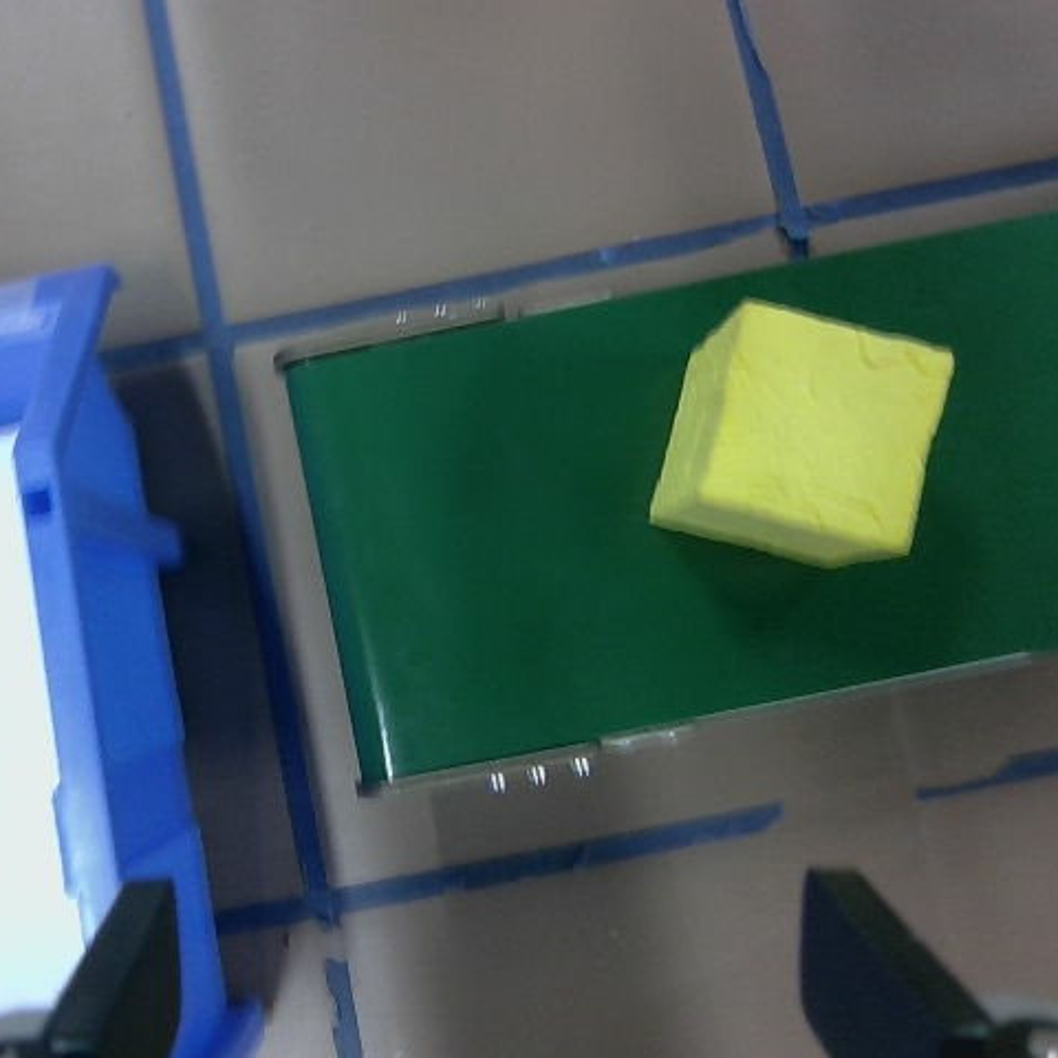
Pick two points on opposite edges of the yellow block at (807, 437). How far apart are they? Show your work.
True size ≈ 7.7 cm
Edge pixels: (677, 405), (925, 467)
Size in the image = √((925 - 677)² + (467 - 405)²) = 256 px
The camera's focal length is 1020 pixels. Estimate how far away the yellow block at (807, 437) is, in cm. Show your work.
Distance = focal length × true size / size in the image = 1020 × 7.7 / 256 = 30.7 cm
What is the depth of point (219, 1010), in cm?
38.0
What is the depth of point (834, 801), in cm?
39.6
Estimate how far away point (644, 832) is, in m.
0.40
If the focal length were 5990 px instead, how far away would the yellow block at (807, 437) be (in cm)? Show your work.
Distance = focal length × true size / size in the image = 5990 × 7.7 / 256 = 180.2 cm
